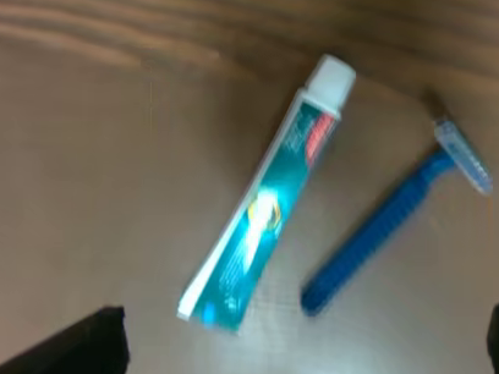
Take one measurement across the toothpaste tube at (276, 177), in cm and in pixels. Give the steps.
Actual span ≈ 14.6 cm
Edges: (204, 322), (336, 59)
Span in pixels = sqrt((336 - 204)^2 + (322 - 59)^2) = 294 px
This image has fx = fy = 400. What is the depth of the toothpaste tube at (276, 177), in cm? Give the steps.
Distance = focal length * actual span / span in pixels = 400 * 14.6 / 294 = 19.9 cm
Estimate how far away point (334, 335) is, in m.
0.209
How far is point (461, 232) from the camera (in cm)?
20.4
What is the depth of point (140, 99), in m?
0.201
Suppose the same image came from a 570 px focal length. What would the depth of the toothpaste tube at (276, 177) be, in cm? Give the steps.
Distance = focal length * actual span / span in pixels = 570 * 14.6 / 294 = 28.3 cm
